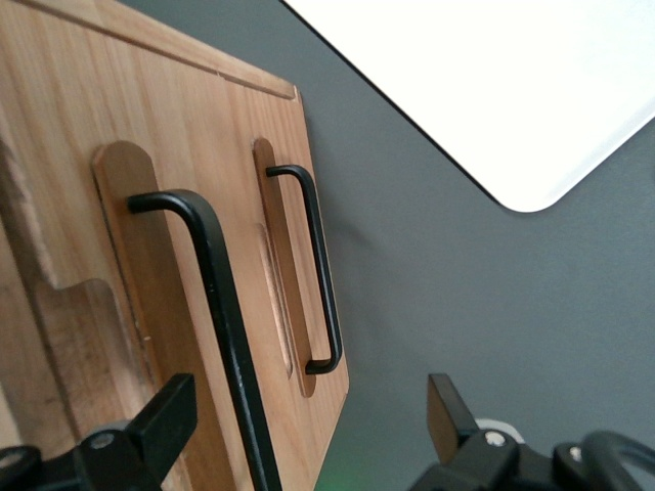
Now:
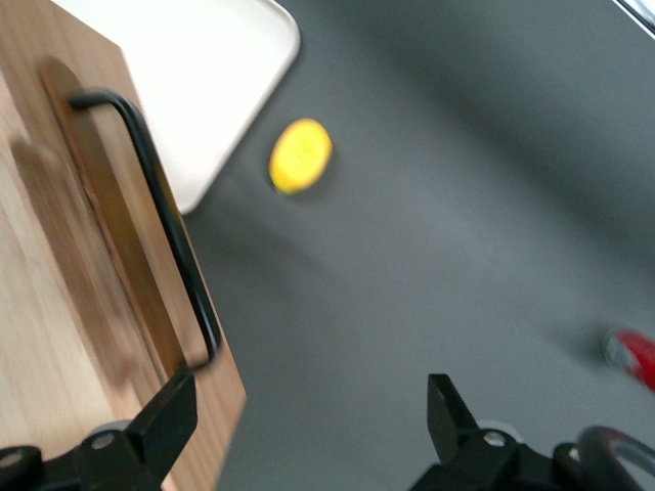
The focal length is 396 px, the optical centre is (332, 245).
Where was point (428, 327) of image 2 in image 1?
out of view
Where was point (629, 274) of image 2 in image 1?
out of view
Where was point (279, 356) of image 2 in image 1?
[598, 405]
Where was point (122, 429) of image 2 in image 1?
on the gripper
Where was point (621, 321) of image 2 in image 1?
out of view
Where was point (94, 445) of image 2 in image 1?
on the gripper
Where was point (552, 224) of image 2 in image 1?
out of view
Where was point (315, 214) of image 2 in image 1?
out of view
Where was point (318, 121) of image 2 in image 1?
out of view
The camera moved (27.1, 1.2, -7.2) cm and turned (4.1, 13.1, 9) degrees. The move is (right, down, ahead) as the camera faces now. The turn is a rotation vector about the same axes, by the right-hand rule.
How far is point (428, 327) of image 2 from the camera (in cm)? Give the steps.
Match in image 1: out of view, so can't triangulate
Estimated depth ≈ 51.1 cm
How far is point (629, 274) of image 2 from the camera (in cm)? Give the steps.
Match in image 1: out of view, so can't triangulate
Estimated depth ≈ 49.7 cm
